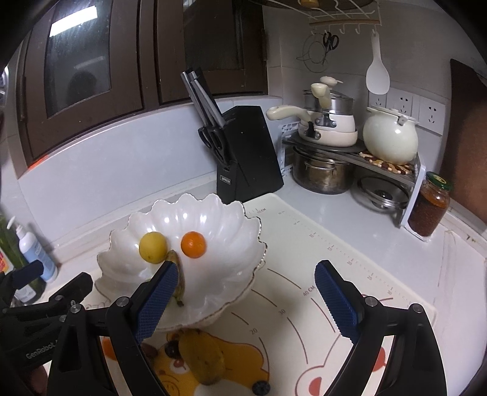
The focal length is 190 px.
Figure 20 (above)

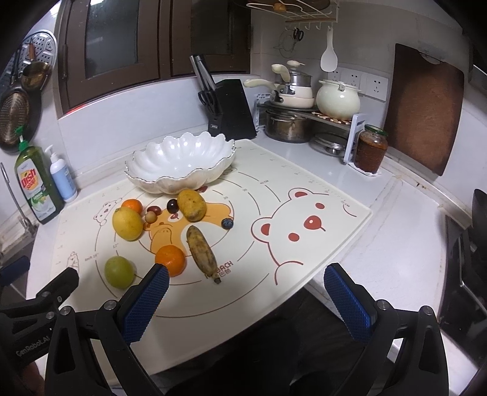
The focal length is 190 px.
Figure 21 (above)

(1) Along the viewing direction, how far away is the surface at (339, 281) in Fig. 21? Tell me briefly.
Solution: It's 8.4cm away.
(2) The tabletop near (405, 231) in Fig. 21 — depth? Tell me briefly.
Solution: Roughly 31.4cm from the viewpoint.
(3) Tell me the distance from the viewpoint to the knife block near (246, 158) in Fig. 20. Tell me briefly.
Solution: Estimated at 39.6cm.
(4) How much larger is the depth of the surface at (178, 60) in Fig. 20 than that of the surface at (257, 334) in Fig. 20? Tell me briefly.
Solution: About 13.3cm.
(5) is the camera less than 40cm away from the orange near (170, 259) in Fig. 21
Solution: Yes.
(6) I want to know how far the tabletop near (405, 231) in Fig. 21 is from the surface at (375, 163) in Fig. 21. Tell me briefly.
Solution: Looks like 25.4cm.
